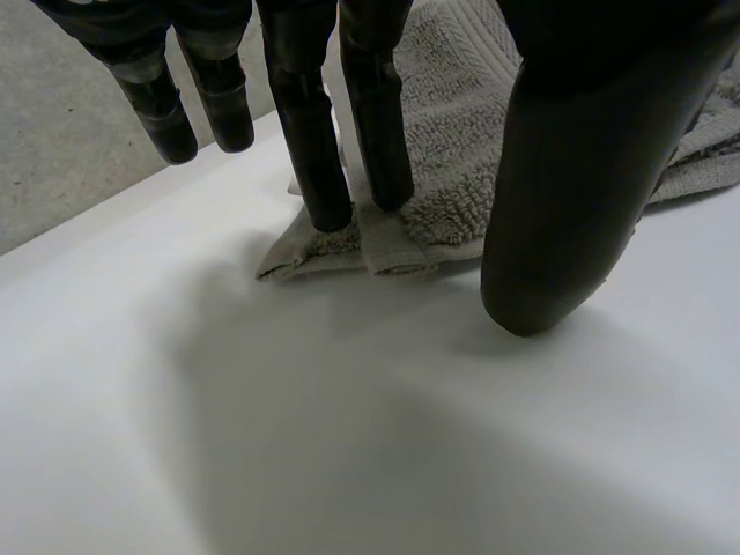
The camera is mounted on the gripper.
- Can you tell me which is farther away, the surface at (57, 121) or the surface at (195, 115)?
- The surface at (195, 115)
- Find which of the surface at (186, 76) and the surface at (21, 199) lies farther from the camera.
- The surface at (186, 76)
- At what distance from the camera does the surface at (23, 59) appear?
- About 0.412 meters
